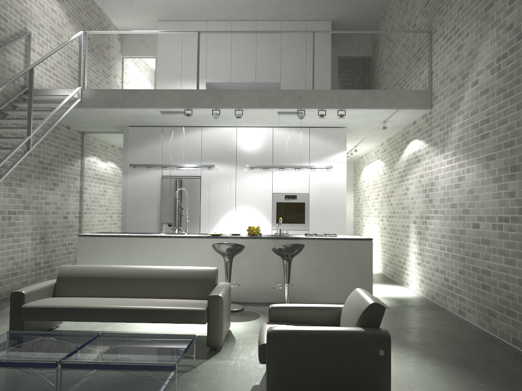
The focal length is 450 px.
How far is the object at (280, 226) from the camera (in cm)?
728.2
